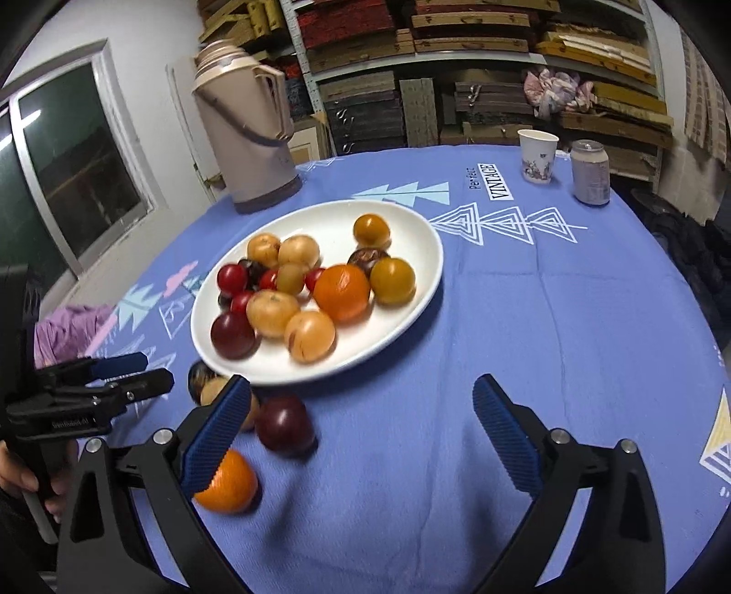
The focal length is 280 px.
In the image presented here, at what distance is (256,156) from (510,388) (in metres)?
0.530

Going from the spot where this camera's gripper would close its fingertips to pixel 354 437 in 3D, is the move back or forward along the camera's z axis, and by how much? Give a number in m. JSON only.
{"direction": "forward", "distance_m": 0.038}

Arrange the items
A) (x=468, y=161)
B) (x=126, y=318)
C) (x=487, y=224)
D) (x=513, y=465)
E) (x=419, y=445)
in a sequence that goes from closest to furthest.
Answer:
1. (x=513, y=465)
2. (x=419, y=445)
3. (x=487, y=224)
4. (x=126, y=318)
5. (x=468, y=161)

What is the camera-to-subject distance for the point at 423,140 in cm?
122.3

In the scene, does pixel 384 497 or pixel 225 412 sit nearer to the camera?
pixel 225 412

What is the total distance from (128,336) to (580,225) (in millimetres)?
652

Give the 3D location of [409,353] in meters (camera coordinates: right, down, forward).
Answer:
(0.036, 0.039, 0.206)

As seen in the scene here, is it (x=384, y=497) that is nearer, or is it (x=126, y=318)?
(x=384, y=497)

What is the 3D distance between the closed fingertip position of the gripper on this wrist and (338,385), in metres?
0.077

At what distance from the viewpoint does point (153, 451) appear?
2.19 inches

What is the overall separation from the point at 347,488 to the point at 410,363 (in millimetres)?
99

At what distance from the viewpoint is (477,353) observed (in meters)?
0.191

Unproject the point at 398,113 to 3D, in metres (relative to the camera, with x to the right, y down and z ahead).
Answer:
(0.183, -0.924, 1.149)

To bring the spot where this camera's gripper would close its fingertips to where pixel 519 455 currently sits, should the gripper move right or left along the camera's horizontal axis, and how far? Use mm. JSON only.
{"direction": "right", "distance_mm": 48}

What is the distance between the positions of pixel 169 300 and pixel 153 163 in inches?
49.21

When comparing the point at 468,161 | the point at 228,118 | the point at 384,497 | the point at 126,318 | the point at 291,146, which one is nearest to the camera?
the point at 384,497

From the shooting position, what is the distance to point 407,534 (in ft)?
0.375

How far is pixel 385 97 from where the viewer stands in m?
1.088

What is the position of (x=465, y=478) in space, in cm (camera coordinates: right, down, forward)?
(6.0, 10.3, 13.1)

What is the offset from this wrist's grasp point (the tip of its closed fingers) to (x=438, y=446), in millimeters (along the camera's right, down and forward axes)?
(46, 52, 21)

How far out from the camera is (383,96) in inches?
42.75

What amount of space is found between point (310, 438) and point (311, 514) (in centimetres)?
5.1

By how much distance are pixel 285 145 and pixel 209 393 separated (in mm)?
498

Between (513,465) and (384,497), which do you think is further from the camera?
(384,497)

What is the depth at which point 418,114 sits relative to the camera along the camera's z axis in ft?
3.710

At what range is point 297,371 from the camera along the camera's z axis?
0.677 ft

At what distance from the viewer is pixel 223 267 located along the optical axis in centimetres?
24.9
